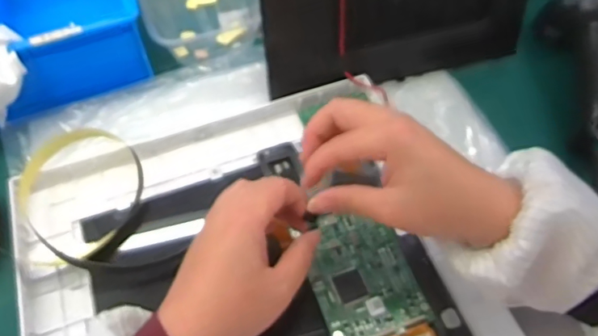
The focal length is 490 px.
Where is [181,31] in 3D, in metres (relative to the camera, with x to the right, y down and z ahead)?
(-0.118, -0.137, 0.479)

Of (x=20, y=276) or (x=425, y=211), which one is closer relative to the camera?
(x=425, y=211)

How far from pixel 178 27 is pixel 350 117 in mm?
271

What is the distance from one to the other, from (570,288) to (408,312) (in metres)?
0.102

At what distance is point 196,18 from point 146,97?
12.0cm

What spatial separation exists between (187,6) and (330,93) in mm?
191

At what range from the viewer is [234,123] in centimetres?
41.7

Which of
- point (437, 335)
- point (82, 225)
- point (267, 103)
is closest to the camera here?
point (437, 335)

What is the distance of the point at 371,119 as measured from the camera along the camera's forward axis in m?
0.279

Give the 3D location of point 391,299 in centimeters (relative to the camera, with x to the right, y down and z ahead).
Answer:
(6.2, 8.9, 34.2)

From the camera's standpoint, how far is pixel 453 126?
0.427 meters

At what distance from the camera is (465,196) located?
26.3cm

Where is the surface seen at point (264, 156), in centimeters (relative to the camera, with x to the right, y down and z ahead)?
(-2.9, -1.0, 40.1)

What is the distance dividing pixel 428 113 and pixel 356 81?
70 mm

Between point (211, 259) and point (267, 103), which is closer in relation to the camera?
point (211, 259)

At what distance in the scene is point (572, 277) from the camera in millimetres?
265

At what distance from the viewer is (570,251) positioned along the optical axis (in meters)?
0.259

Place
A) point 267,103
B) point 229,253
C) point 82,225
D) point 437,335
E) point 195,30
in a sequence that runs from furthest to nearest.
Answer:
point 195,30, point 267,103, point 82,225, point 437,335, point 229,253

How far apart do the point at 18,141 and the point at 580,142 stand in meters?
0.465

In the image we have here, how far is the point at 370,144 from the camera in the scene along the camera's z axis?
270mm

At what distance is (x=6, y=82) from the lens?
0.346m

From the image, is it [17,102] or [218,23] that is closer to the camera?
[17,102]

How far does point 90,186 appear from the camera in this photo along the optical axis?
1.244ft
